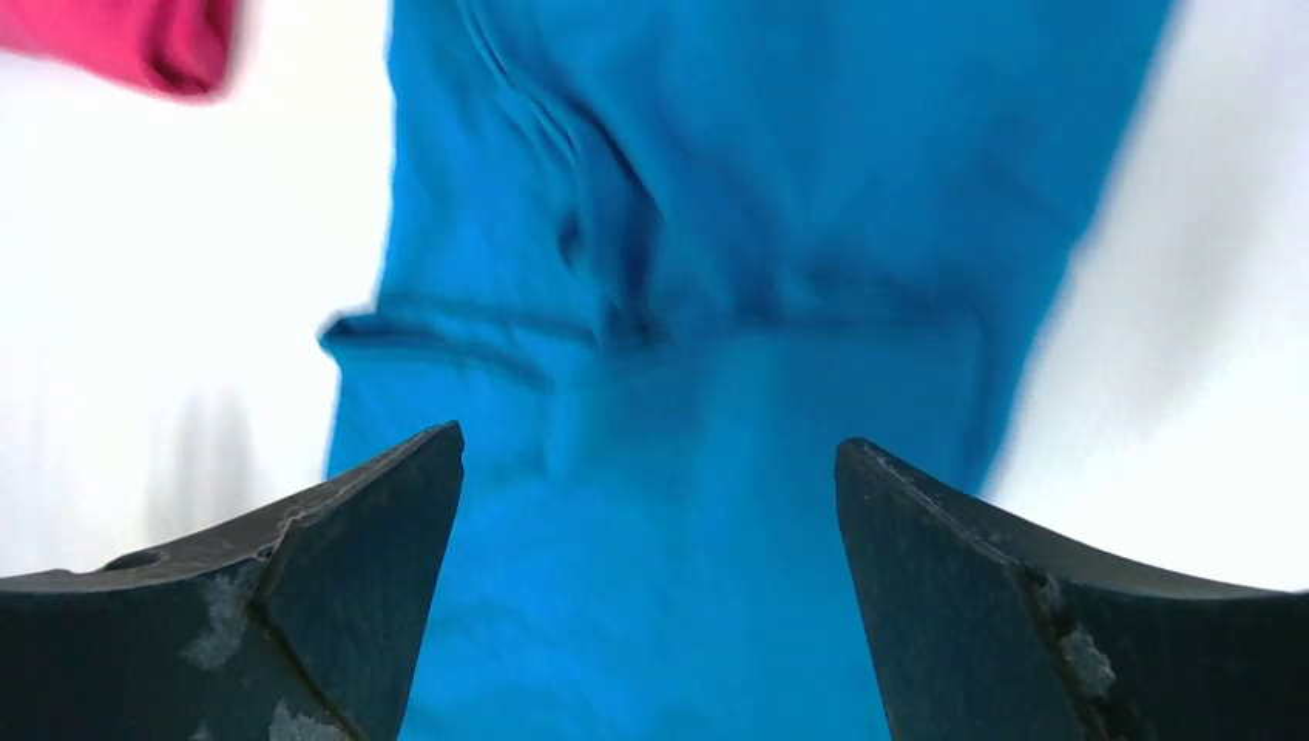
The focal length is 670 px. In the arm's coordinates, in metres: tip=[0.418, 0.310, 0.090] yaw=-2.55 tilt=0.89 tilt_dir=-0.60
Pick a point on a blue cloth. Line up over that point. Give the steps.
Blue cloth: pixel (747, 199)
Going straight down, the gripper lands at: (726, 416)
Error right in the image ≈ 0.006 m
Error up in the image ≈ 0.062 m
Image right, in the arm's axes = (cos(yaw), sin(yaw)) = (cos(-2.55), sin(-2.55)) = (-0.830, -0.558)
Image up, in the arm's axes = (-sin(yaw), cos(yaw)) = (0.558, -0.830)
Move = error right · image right + error up · image up = 0.006 · (-0.830, -0.558) + 0.062 · (0.558, -0.830) = (0.030, -0.055) m
Target = tip + move = (0.418, 0.310) + (0.030, -0.055) = (0.448, 0.255) m
Length of the move = √(0.030² + (-0.055)²) = 0.063 m
Lined up to begin with (within 0.02 m)? 0.063 ≥ 0.02, so no
